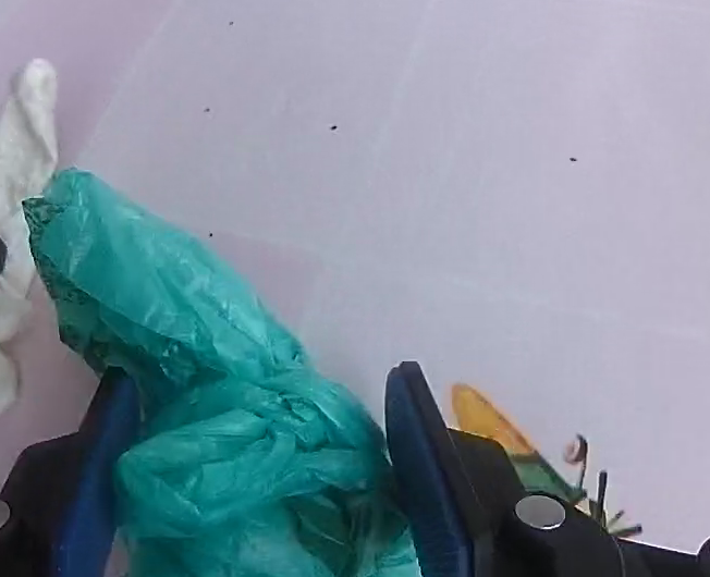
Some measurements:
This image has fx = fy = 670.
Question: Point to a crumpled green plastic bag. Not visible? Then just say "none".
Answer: (242, 532)

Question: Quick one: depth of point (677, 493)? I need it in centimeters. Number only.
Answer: 10.9

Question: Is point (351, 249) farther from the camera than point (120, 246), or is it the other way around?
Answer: point (351, 249)

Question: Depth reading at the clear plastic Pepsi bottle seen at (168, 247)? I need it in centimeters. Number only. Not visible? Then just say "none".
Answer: none

